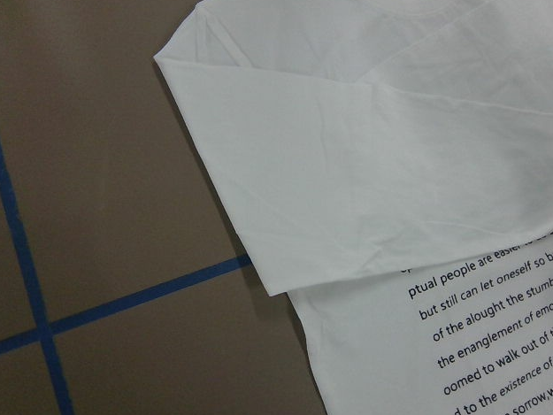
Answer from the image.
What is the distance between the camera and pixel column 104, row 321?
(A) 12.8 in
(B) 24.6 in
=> (A) 12.8 in
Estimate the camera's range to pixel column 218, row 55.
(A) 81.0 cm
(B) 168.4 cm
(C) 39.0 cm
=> (C) 39.0 cm
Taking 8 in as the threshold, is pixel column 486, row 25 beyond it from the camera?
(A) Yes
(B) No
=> (A) Yes
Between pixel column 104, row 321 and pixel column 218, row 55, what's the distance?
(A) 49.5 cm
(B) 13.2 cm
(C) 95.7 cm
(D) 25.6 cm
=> (D) 25.6 cm
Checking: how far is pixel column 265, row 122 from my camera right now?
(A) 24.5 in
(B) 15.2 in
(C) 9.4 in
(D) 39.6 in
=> (B) 15.2 in
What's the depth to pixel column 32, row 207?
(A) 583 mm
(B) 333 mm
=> (B) 333 mm
